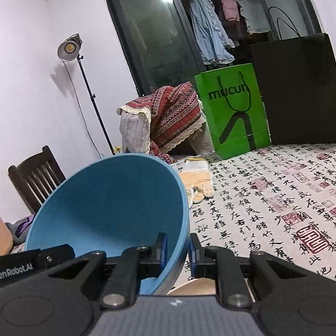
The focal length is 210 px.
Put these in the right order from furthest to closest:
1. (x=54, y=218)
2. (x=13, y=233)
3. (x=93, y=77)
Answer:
(x=93, y=77) > (x=13, y=233) > (x=54, y=218)

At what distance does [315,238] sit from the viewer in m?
0.25

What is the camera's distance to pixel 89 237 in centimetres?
19.0

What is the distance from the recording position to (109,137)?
1.85 m

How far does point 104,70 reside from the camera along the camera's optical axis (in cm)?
173.7

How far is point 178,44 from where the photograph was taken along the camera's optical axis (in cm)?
188.2

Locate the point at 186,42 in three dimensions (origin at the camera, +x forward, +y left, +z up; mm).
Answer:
(1850, -173, 1262)

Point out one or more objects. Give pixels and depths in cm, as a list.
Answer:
- black bag [302, 90]: 49.9 cm
- work glove [199, 182]: 52.5 cm
- green bag [233, 113]: 60.0 cm
- blue bowl [111, 207]: 19.8 cm

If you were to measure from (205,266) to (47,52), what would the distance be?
6.794 ft

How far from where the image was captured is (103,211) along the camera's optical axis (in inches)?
7.82

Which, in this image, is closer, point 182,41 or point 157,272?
point 157,272

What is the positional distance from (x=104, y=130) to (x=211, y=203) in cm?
156.4

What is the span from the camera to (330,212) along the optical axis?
28.0cm

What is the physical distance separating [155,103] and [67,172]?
2.731 feet

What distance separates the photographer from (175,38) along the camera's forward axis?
1.86 meters

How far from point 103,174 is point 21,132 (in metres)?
1.16

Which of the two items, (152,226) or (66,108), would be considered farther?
(66,108)

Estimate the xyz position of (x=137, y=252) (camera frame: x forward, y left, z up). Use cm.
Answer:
(9.1, 1.5, -3.8)
